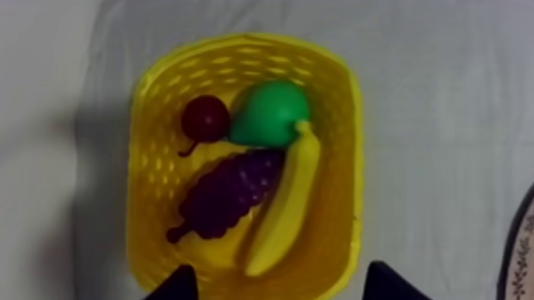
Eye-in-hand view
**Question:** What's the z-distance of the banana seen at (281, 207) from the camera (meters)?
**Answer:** About 0.336 meters from the camera.

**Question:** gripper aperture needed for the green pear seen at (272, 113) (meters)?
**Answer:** Around 0.058 meters, I'd say.

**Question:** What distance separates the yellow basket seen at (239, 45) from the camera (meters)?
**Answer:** I'd say 0.304 meters.

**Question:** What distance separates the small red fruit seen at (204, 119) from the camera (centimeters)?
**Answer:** About 34.3 centimeters.

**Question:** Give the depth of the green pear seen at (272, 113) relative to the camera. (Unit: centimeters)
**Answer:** Estimated at 33.6 centimeters.

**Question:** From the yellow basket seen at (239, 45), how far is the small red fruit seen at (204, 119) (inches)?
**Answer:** 3.2 inches

